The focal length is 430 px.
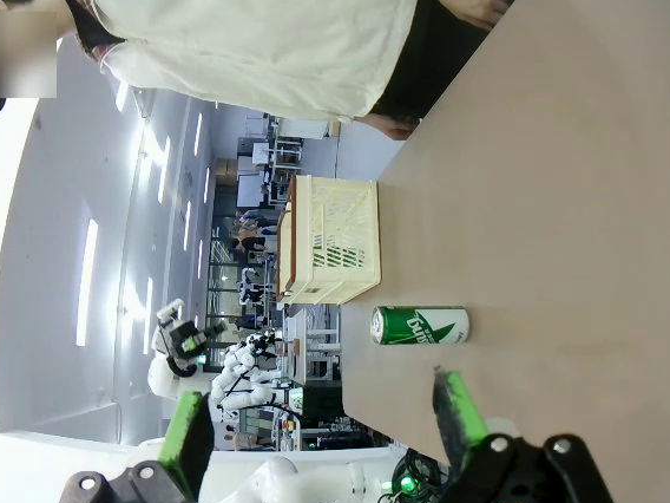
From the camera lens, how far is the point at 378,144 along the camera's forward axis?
119.52 inches

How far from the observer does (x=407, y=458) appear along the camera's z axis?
0.95 meters

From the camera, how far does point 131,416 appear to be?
11.965 ft

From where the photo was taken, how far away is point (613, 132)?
32.3cm

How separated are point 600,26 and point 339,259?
2.361ft

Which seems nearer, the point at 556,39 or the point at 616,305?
the point at 616,305

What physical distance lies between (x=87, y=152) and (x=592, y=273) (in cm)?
330.8

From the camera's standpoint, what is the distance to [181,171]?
4.66m

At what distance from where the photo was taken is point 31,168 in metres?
2.01

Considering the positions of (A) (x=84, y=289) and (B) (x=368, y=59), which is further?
(A) (x=84, y=289)

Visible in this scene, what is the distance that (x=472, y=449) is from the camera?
9.6 cm

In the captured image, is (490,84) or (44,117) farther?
(44,117)

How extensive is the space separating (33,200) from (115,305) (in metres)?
1.57

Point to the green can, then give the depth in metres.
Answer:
[418, 324], 0.554 metres

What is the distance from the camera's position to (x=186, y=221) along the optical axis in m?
4.66

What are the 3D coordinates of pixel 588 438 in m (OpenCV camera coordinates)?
(0.245, 0.177, 0.327)

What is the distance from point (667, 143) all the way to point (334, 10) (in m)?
0.51

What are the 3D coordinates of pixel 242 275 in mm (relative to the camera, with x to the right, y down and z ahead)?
(-1080, 278, 4850)
